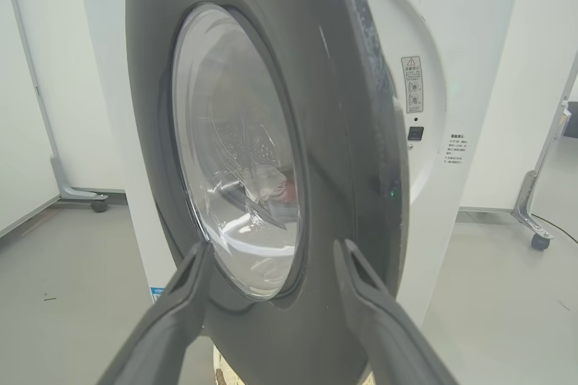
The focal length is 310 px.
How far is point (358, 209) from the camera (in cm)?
12.2
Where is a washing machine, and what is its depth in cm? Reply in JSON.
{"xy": [310, 76], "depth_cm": 12.1}
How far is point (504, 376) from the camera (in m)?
0.568
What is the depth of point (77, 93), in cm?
105.5
